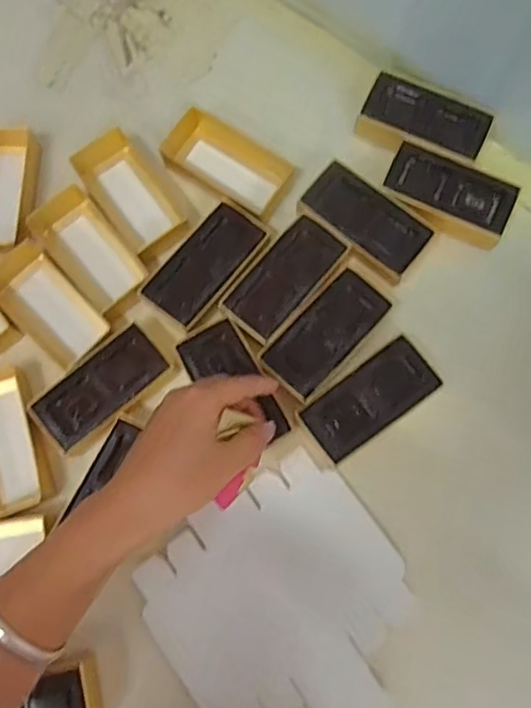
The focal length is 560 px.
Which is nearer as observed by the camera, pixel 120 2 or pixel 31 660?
pixel 31 660

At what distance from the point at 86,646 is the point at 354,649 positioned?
0.21m

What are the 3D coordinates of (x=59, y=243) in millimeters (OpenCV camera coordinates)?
(-192, -103, 516)

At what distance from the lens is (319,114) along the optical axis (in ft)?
1.75

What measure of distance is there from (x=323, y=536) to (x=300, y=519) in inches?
0.88

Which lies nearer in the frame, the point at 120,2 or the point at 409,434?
the point at 409,434

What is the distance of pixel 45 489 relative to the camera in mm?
448

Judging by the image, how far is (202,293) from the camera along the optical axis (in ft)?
1.61

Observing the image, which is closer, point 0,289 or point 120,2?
point 0,289

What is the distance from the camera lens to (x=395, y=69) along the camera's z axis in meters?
0.53

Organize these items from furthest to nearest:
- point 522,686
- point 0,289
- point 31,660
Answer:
point 0,289 > point 522,686 > point 31,660

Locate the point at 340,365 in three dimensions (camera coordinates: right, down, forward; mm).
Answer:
(61, 10, 457)

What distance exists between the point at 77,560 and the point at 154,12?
0.53 meters

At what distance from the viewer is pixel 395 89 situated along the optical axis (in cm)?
51.3

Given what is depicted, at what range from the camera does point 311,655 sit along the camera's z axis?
43.1 cm

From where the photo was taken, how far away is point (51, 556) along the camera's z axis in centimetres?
30.4

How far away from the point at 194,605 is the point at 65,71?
20.24 inches

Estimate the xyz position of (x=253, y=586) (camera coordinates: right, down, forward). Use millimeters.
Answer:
(-9, 188, 449)

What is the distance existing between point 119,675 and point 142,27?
59.8cm

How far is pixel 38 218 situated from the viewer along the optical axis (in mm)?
503

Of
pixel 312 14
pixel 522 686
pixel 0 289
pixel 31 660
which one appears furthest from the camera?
pixel 312 14

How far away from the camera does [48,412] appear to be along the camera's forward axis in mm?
459

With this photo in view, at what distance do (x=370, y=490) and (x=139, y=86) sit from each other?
0.45 metres
